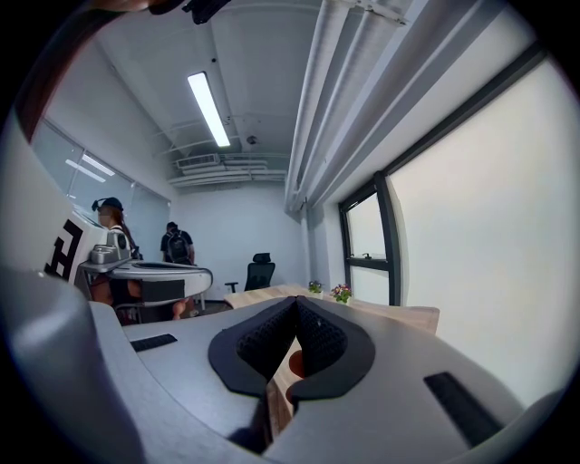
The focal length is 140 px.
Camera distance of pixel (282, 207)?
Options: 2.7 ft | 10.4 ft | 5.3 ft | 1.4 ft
10.4 ft
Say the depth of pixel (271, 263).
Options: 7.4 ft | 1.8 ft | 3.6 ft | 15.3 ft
7.4 ft
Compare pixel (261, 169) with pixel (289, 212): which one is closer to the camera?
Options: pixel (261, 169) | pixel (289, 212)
pixel (261, 169)
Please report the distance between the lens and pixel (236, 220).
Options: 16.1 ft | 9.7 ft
9.7 ft
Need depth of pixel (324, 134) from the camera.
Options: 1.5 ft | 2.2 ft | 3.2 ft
3.2 ft
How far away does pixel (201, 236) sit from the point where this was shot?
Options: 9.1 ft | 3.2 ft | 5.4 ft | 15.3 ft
9.1 ft
